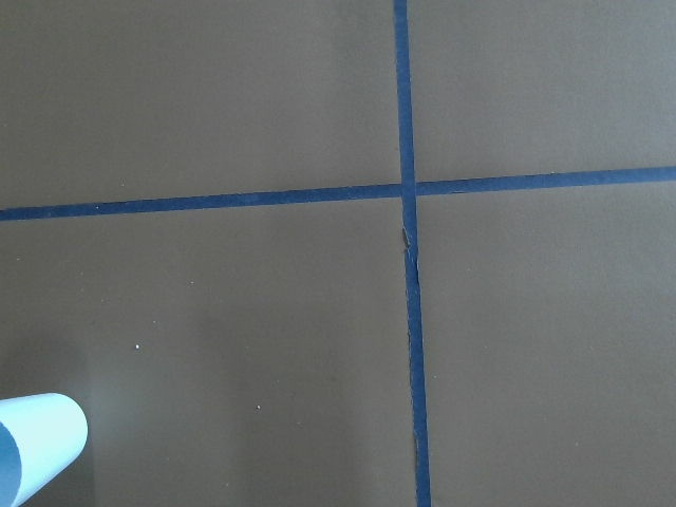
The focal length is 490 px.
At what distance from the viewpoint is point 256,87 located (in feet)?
1.248

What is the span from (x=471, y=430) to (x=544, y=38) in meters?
0.292

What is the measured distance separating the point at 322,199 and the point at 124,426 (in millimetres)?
234

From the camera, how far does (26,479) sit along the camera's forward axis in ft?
0.984

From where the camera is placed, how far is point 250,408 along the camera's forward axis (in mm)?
369

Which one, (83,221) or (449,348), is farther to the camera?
(83,221)

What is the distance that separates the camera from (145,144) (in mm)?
387

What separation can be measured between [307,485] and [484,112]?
1.005 ft

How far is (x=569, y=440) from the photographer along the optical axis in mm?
346

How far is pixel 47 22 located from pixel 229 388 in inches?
13.15

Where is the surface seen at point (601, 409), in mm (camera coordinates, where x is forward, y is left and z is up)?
(345, -186, -111)

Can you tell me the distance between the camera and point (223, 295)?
0.375 metres

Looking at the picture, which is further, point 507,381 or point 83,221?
point 83,221

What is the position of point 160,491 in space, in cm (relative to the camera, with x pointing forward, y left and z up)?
(37.3, 13.7, -18.4)

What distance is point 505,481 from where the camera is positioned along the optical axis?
13.74 inches

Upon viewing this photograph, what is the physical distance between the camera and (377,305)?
36.4 cm

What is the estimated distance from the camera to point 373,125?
370mm

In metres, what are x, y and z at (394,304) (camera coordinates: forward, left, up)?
(0.362, -0.041, -0.039)

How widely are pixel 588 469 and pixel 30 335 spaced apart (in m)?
0.435

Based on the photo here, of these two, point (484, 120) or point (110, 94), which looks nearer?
point (484, 120)

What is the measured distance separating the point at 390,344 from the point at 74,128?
1.000 ft
